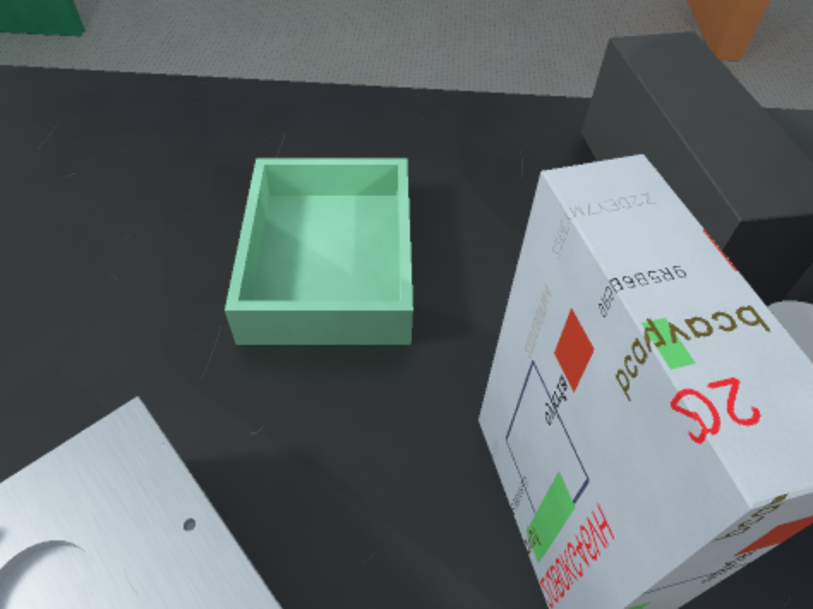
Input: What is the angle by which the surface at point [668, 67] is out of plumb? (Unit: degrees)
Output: 90 degrees
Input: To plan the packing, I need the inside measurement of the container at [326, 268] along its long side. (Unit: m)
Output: 0.11 metres
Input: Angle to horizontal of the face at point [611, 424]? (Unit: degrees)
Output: 90 degrees
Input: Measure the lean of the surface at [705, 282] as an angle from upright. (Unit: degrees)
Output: 90 degrees
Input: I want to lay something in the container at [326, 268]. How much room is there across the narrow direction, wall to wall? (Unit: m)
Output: 0.08 metres
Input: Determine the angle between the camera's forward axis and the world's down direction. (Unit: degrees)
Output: 37 degrees
